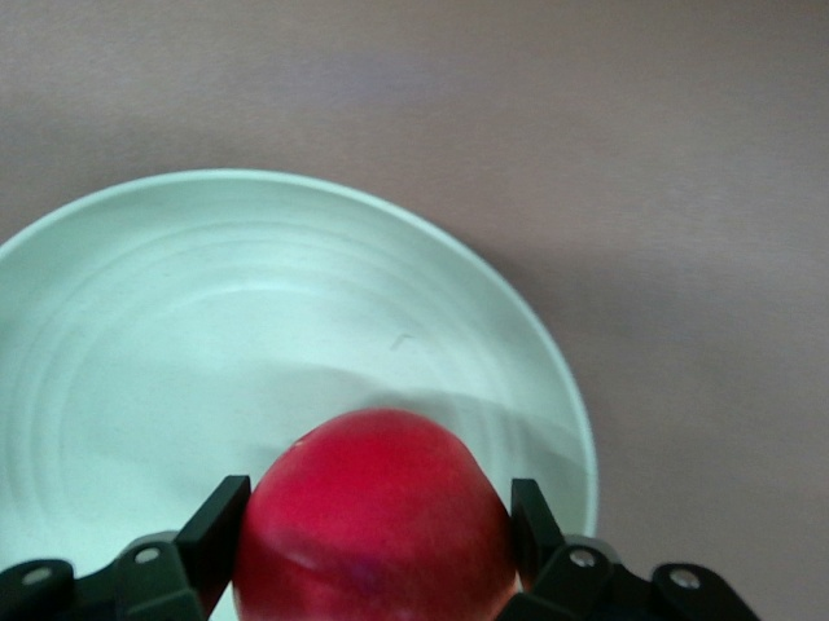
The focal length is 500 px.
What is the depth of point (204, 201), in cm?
15.7
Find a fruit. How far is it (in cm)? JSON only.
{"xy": [376, 523], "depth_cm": 11.1}
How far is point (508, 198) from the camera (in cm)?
17.1
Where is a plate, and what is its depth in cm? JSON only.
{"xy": [194, 316], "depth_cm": 17.5}
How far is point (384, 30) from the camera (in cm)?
15.8
